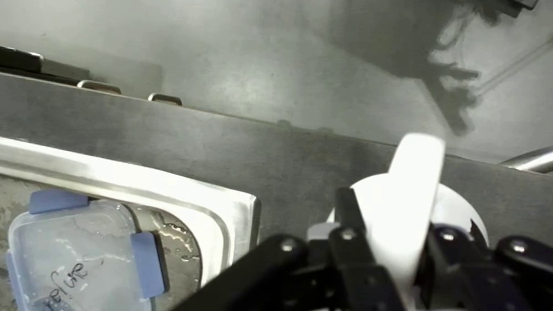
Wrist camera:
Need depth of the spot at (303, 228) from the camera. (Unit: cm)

33.9

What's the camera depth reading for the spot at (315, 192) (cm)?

33.6

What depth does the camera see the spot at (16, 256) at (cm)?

53.3

